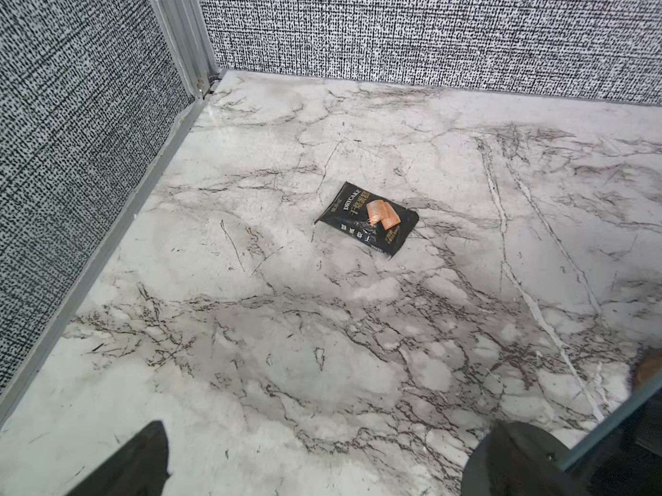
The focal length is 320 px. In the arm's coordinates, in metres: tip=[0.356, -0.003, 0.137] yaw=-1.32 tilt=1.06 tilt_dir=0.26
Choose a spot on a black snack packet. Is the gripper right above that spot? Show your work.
Black snack packet: pixel (347, 215)
Spot straight below the gripper: (325, 462)
Offset right in the picture ≈ 0.021 m
Offset up in the picture ≈ 0.170 m
Picture right, in the arm's axes = (cos(yaw), sin(yaw)) = (cos(-1.32), sin(-1.32)) = (0.248, -0.969)
Picture up, in the arm's axes = (-sin(yaw), cos(yaw)) = (0.969, 0.248)
Move = offset right × picture right + offset up × picture up = 0.021 × (0.248, -0.969) + 0.170 × (0.969, 0.248) = (0.170, 0.022) m
Target = tip + move = (0.356, -0.003) + (0.170, 0.022) = (0.526, 0.019) m
Length of the move = √(0.170² + 0.022²) = 0.171 m
Lined up (within 0.02 m)? 0.171 ≥ 0.02, so no
